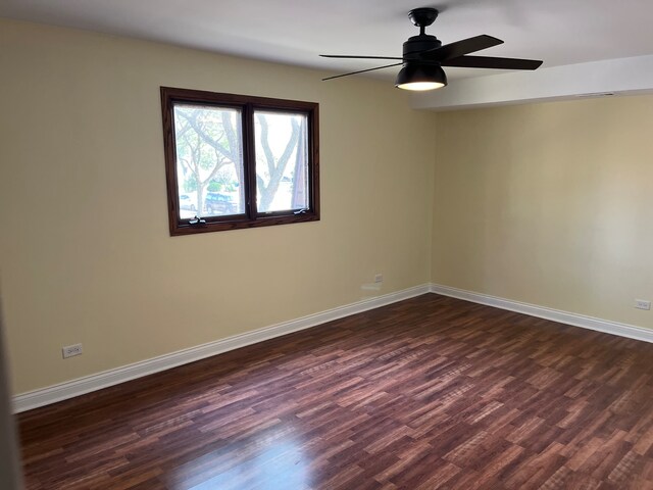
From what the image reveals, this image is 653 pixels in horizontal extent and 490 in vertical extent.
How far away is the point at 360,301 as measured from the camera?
526 centimetres

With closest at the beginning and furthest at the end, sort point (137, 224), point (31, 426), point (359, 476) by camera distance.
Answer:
point (359, 476)
point (31, 426)
point (137, 224)

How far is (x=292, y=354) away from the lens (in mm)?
4078

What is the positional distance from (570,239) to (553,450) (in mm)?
2708

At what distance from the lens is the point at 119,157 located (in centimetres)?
337

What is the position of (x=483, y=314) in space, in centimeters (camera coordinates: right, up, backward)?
(176, -78, -516)

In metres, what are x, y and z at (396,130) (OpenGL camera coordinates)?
(0.81, 1.33, -5.31)

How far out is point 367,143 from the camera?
5031 millimetres

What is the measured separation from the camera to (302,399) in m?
3.30

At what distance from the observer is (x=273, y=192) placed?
173 inches

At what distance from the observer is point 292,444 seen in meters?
2.76

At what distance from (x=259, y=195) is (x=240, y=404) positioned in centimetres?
190

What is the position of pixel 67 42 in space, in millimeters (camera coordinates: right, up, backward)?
(-1727, 1352, -3068)

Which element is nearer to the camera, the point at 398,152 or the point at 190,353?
the point at 190,353

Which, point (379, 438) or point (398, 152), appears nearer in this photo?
point (379, 438)

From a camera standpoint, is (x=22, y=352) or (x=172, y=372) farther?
(x=172, y=372)

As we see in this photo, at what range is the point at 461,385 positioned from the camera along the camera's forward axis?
3.49m

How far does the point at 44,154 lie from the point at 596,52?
4.14 metres

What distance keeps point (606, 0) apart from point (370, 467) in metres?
2.84

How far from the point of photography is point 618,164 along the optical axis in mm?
4332

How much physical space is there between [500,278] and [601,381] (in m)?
1.97

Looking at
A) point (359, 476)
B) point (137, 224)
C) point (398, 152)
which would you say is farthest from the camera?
point (398, 152)

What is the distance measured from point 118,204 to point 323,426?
84.9 inches
